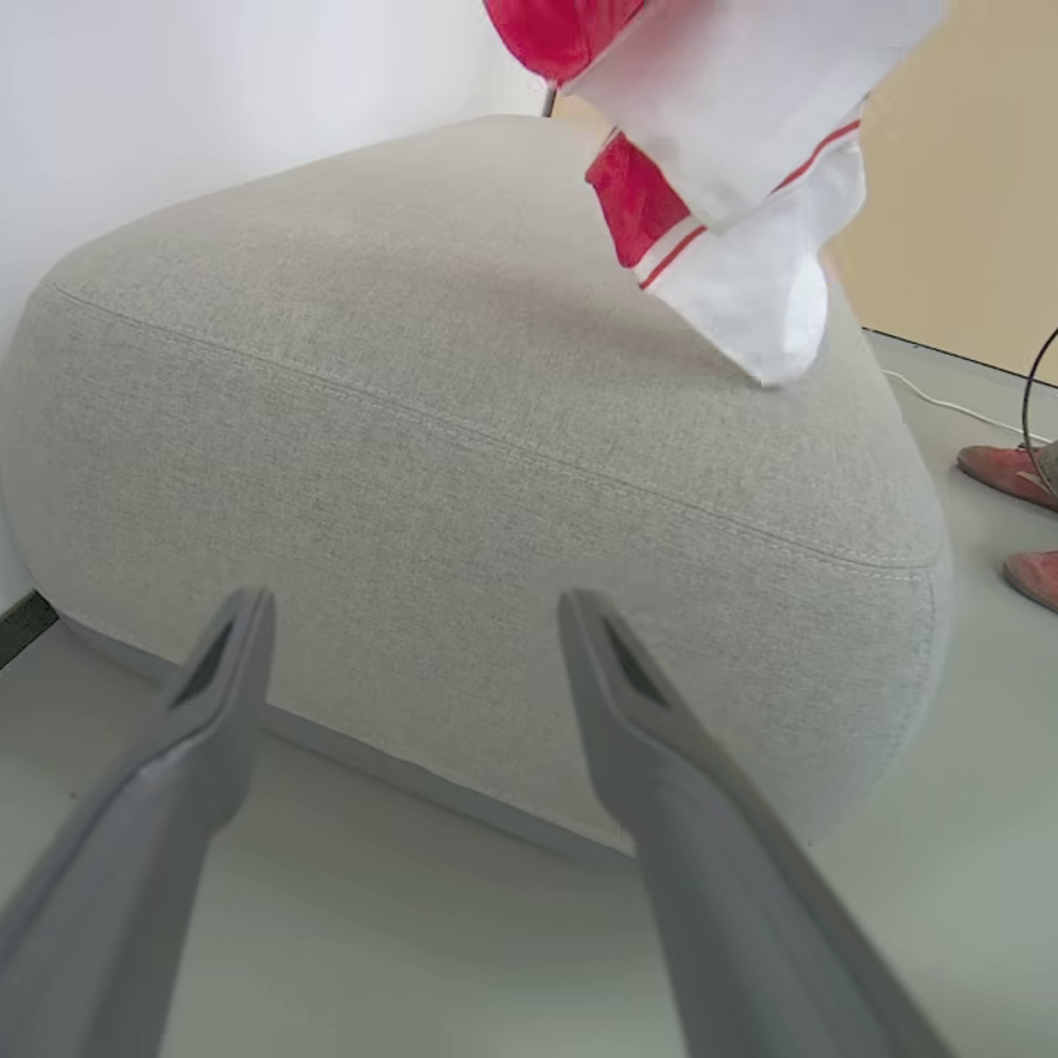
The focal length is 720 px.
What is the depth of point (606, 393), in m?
0.35
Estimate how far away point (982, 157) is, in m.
1.38
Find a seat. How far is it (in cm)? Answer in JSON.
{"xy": [462, 443], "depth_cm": 34.0}
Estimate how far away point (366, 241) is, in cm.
42.3
